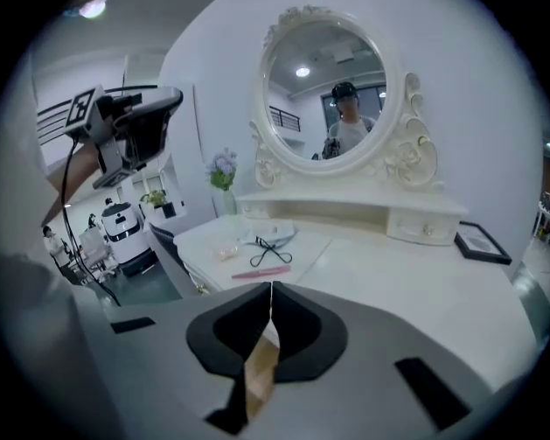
Q1. Could you estimate how far the spot at pixel (x=225, y=288) is from the camera? In mm, please. Format: JSON
A1. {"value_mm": 204}

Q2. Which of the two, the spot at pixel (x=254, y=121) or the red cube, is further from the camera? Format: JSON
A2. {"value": null}

